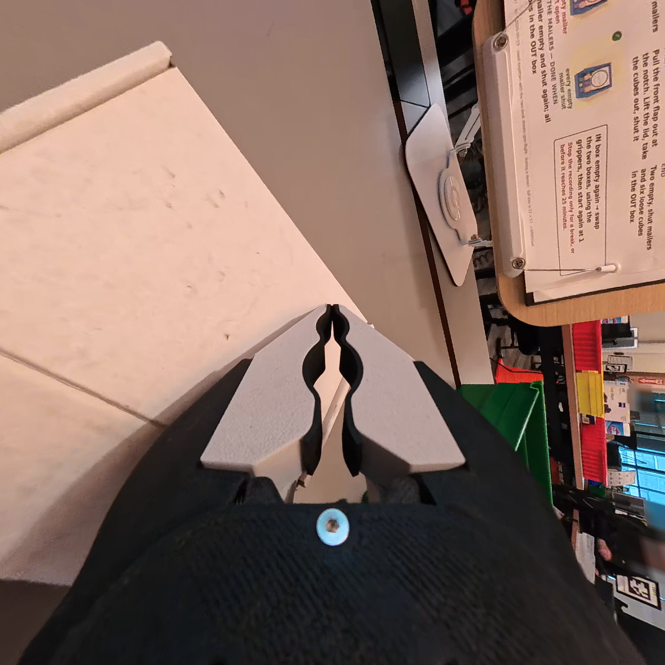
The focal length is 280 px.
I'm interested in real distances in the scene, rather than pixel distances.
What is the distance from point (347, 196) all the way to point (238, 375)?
0.218 m

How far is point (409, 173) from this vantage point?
0.331m

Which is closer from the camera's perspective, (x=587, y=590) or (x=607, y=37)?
(x=587, y=590)

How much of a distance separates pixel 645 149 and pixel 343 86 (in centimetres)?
27.3

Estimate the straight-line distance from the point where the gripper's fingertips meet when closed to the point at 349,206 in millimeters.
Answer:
143

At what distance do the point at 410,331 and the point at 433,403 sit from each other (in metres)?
0.260

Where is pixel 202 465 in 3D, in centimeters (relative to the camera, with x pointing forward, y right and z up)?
(6.4, -3.0, -3.0)

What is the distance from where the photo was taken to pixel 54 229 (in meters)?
0.078

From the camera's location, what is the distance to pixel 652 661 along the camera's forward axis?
4.061 metres

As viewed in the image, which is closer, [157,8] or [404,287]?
[157,8]

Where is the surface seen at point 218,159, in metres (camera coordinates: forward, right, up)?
(0.111, -0.046, 0.069)

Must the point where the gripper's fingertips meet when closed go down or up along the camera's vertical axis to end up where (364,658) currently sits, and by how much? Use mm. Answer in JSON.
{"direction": "down", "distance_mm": 58}

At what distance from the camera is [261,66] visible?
0.190m

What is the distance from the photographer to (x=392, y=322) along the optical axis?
0.301 meters

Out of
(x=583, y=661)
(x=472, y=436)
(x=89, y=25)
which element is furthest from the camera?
(x=89, y=25)

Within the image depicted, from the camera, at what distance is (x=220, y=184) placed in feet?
0.367

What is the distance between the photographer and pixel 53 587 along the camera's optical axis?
0.365ft

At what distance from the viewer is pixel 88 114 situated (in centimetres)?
8.3

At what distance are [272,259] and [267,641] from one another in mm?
119

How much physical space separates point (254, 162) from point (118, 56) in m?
0.074

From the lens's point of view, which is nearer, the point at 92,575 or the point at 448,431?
the point at 92,575

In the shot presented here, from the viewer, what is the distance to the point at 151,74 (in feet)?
0.316

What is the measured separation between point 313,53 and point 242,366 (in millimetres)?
273

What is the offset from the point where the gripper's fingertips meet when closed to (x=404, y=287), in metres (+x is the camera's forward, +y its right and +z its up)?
(0.168, 0.083, 0.037)

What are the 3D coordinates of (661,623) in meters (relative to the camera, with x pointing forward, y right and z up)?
(4.547, 5.360, -4.739)

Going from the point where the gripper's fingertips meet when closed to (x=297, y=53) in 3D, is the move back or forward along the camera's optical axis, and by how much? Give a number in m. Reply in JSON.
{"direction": "forward", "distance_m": 0.061}

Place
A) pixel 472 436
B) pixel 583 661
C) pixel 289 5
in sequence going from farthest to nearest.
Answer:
pixel 289 5
pixel 472 436
pixel 583 661
